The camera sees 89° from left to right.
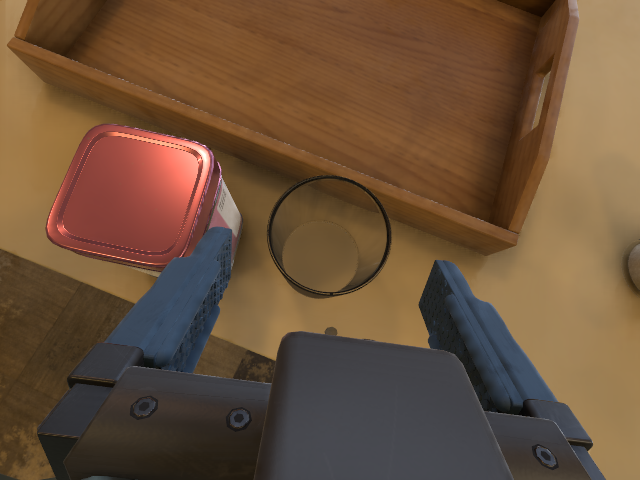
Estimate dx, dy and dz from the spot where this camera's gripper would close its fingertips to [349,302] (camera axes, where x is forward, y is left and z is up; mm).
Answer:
(130, -21, -41)

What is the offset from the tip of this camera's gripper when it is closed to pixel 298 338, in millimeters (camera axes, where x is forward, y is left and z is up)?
(-105, 8, -2)

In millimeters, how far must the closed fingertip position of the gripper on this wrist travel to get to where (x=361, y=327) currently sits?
144

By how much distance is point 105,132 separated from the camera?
0.186m

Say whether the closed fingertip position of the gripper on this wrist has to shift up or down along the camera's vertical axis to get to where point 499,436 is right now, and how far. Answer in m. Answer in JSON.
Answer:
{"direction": "down", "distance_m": 0.027}

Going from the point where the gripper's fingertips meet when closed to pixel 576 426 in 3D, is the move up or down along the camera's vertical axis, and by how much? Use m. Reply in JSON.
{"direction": "down", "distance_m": 0.033}

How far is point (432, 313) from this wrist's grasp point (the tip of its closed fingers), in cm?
5.1

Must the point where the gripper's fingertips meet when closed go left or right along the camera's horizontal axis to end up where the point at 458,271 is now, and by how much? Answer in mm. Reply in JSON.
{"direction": "right", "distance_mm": 57}

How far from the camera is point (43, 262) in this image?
0.276 meters

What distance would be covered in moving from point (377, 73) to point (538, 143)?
0.168 m

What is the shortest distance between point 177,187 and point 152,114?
0.156 metres

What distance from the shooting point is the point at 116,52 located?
12.68 inches

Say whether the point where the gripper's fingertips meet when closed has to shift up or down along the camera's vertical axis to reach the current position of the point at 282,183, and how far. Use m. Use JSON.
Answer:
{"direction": "up", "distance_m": 0.068}

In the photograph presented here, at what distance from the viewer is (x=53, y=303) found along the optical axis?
1.179m

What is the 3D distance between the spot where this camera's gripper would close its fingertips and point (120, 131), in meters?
0.144

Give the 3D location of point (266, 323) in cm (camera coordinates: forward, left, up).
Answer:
(27.8, 4.6, -7.1)

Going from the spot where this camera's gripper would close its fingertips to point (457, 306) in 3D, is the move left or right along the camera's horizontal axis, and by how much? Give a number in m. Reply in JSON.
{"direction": "right", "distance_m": 0.047}

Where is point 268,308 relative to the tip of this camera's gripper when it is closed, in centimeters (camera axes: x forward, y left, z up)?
(12.4, 4.9, -4.5)

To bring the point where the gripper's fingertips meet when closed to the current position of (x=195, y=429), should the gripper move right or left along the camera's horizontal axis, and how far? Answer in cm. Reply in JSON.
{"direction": "left", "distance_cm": 2.8}

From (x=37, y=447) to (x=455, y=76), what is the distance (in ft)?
5.079
